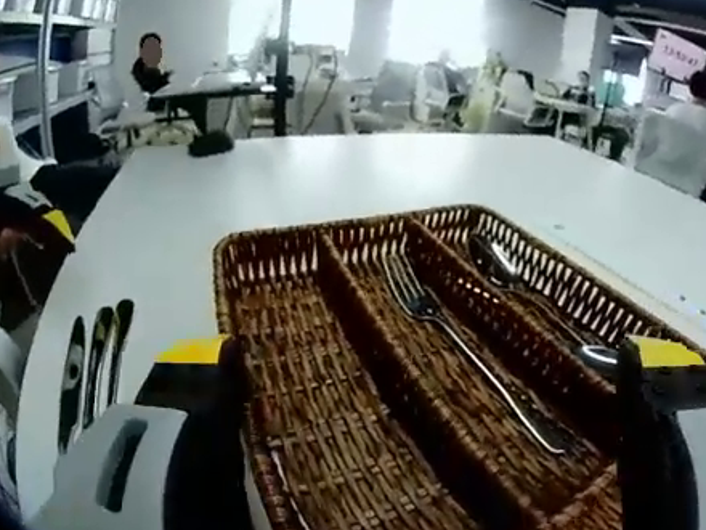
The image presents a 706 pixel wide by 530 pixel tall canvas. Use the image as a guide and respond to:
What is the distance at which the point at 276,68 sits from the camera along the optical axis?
769 mm

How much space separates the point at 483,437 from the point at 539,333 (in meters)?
0.071

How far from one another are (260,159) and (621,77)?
4.175m

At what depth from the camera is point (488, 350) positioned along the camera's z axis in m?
0.216

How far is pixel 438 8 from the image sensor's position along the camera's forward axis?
362.4cm

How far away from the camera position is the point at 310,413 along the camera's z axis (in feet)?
0.595

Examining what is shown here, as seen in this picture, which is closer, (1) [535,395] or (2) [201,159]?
(1) [535,395]

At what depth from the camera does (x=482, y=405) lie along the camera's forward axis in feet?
0.598

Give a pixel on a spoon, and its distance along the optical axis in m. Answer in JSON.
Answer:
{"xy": [495, 259], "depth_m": 0.279}

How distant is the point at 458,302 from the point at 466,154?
1.623 ft

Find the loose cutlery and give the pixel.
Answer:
(95, 360)

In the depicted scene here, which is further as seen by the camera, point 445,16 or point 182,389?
point 445,16

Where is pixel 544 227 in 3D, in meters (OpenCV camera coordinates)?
(0.245, -0.042, 0.386)

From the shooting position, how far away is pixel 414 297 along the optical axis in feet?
0.875

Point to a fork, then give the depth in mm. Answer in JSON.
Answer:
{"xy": [454, 341], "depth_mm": 228}

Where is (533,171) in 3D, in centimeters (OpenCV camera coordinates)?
(35.5, -17.9, 58.4)

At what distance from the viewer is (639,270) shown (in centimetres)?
29.3

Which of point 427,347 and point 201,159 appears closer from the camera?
point 427,347

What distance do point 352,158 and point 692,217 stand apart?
70.2cm

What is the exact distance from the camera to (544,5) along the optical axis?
148.59 inches
